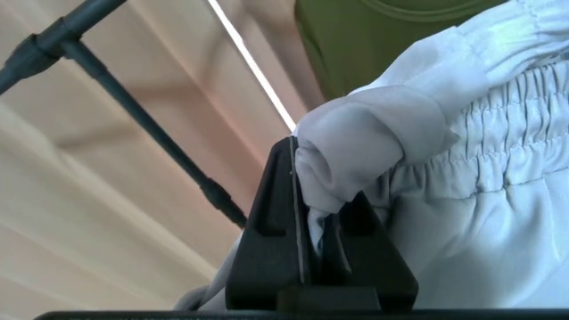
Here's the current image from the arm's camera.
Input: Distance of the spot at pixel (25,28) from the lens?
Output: 38.8 centimeters
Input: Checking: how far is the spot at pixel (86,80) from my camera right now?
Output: 46.6 centimeters
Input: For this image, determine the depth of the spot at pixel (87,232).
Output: 61.7 centimeters
